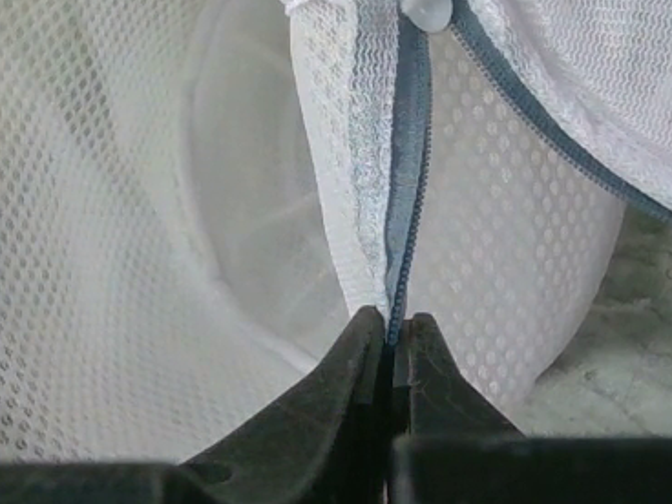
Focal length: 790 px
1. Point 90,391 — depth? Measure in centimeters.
20.3
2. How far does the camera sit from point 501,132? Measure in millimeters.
164
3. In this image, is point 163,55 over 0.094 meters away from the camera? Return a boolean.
true
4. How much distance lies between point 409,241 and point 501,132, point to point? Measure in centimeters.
3.7
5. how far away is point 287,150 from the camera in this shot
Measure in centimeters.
25.2
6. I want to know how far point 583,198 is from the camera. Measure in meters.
0.179
